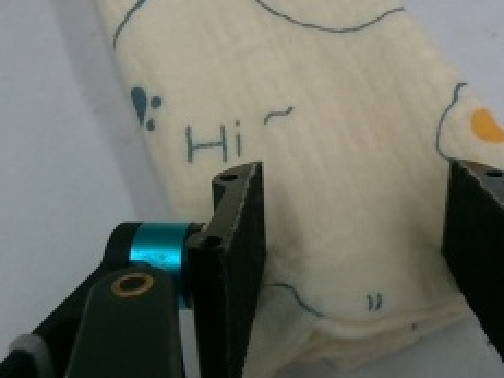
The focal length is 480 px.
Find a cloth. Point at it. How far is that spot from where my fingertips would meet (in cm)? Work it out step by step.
Where the fingertips would meet: pixel (344, 210), depth ≈ 11.2 cm
Cloth: pixel (286, 73), depth ≈ 12.7 cm
Ahead = object depth - fingertip depth = 12.7 - 11.2 = 1.5 cm
Right of the fingertips ≈ -1.4 cm
Down from the fingertips ≈ -3.6 cm
Total distance = sqrt(ahead^2 + right^2 + down^2) = sqrt(1.5^2 + (-1.4)^2 + (-3.6)^2) = 4.1 cm
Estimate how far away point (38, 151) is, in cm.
13.0
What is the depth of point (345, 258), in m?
0.097
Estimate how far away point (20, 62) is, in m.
0.147
